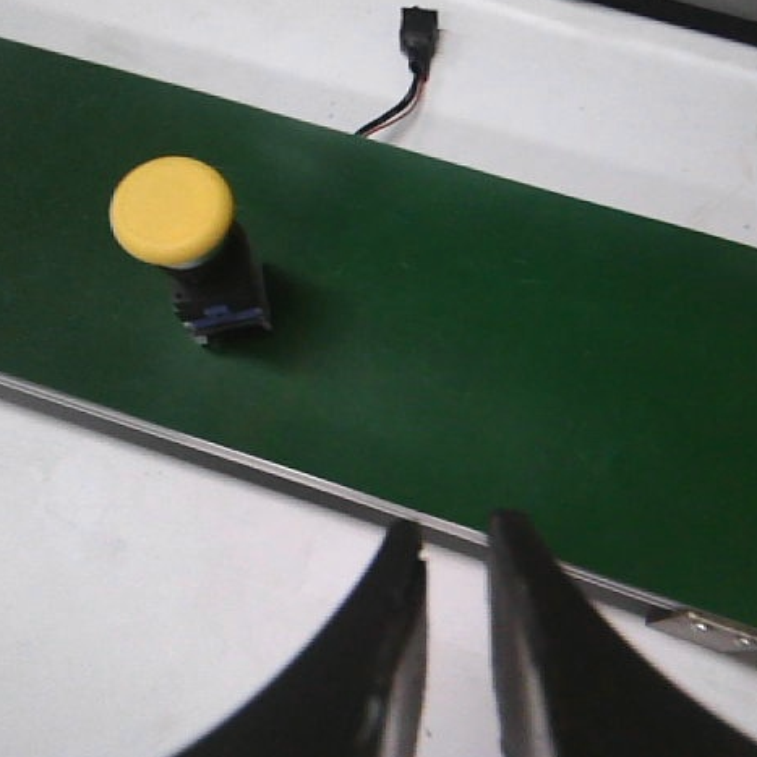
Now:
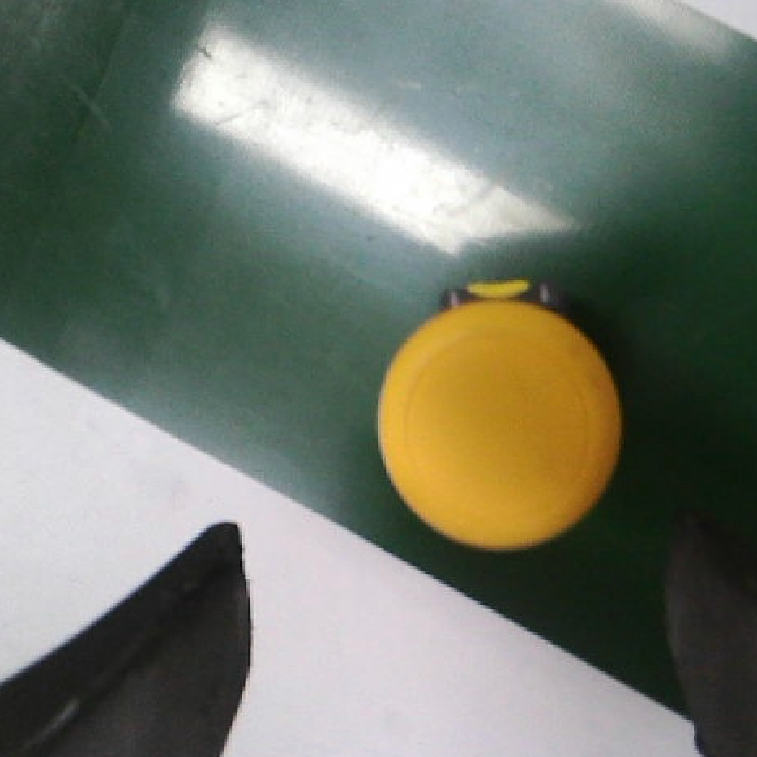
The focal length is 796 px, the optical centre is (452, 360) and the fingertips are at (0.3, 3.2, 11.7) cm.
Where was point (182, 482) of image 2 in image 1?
[122, 541]
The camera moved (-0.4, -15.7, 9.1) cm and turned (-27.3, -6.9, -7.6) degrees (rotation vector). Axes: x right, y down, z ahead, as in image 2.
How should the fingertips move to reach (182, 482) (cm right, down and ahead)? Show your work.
In image 1: (122, 541)
Lens distortion: small
With the camera's turn undone = (122, 541) rotated by (27.3, 6.9, 7.6) degrees = (231, 117)
Disparity in y = 117 − 482 = -365 px
Pixels from centre = 117 − 360 = -243 px
Depth = (focal length × move down − pixels from centre × move ahead) / disparity = (796 × (-15.7) − (-243) × 9.1) / (-365) = (-12497.2 − (-2211.3)) / (-365) = -10285.9 / (-365) = 28.2 cm
Right of the camera = (x − centre x) × depth / focal length = (182 − 452) × 28.2 / 796 = -9.6 cm
Down from the camera = (y − centre y) × depth / focal length = (482 − 360) × 28.2 / 796 = 4.3 cm
From the fingertips = (right, down, depth) − fingertips = (-9.6, 4.3, 28.2) − (0.3, 3.2, 11.7) = (-9.9, 1.1, 16.5) cm
Would closing now pinch that exact spot? no
